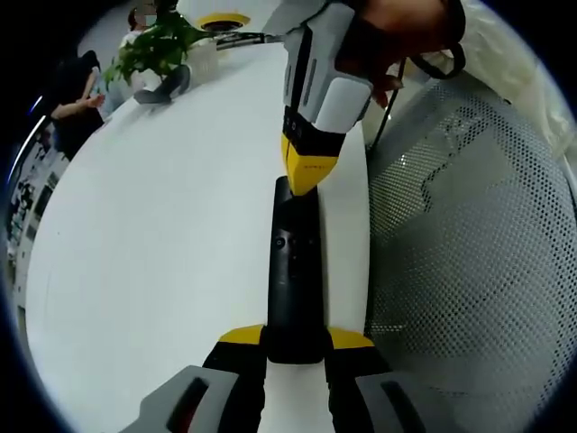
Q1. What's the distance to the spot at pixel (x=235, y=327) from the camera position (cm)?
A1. 12.6cm

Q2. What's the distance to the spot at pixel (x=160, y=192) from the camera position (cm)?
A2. 18.3cm

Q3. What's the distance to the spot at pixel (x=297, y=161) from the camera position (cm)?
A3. 10.8cm

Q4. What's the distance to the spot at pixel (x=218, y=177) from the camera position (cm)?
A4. 19.0cm

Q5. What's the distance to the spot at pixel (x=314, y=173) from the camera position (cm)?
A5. 11.8cm

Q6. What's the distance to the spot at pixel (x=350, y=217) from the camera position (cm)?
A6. 16.7cm

